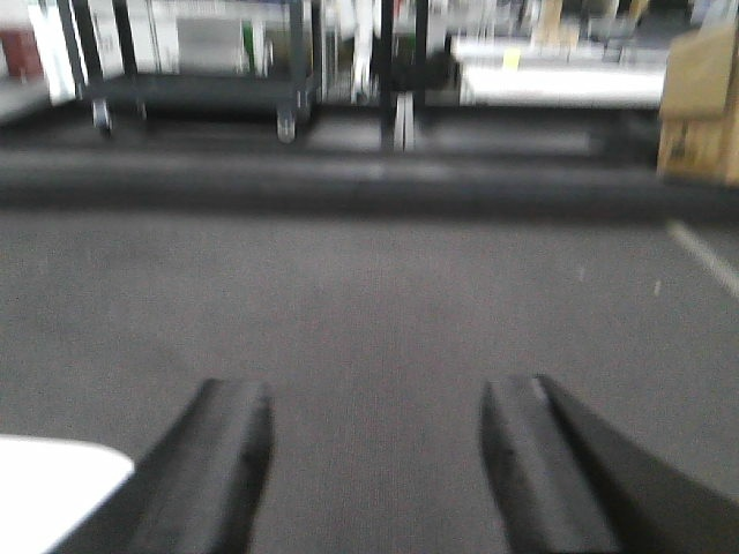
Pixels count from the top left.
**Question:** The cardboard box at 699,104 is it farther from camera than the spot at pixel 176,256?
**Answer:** Yes

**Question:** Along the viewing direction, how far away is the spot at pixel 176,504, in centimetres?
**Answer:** 7.4

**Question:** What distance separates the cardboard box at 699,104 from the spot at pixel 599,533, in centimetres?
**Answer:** 112.1

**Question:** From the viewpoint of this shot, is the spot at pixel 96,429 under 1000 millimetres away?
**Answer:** Yes

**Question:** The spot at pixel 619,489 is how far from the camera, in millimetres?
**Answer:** 75

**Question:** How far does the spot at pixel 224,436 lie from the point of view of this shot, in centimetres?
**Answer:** 8.9

